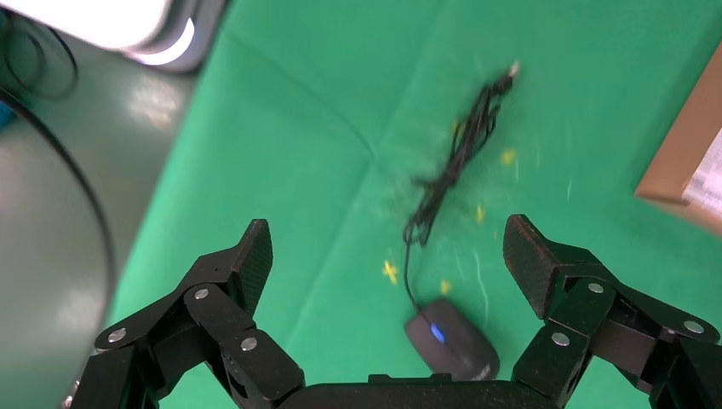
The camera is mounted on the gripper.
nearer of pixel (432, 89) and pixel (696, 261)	Pixel (432, 89)
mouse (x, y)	(451, 340)
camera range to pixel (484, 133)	33 centimeters
